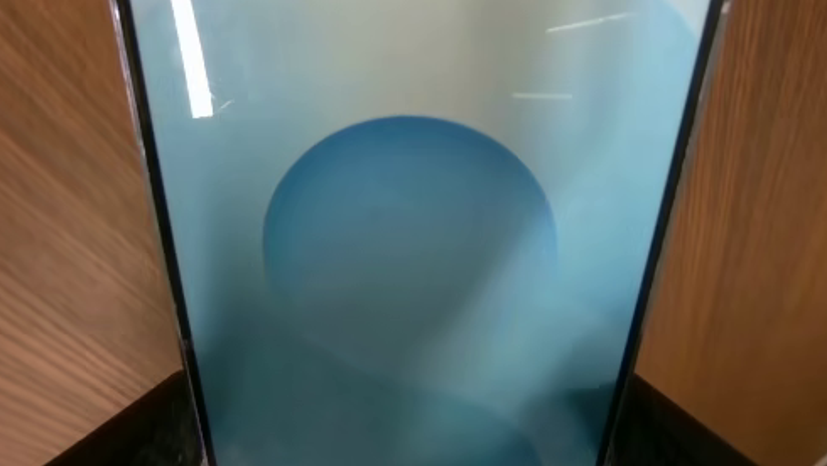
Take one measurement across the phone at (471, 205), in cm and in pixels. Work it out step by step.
Actual size: about 7.0 cm
Edge pixels: (154, 205), (669, 205)
Size in pixels = 669 - 154 = 515 px
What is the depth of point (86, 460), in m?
0.064
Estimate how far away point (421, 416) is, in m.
0.089
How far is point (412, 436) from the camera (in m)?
0.091
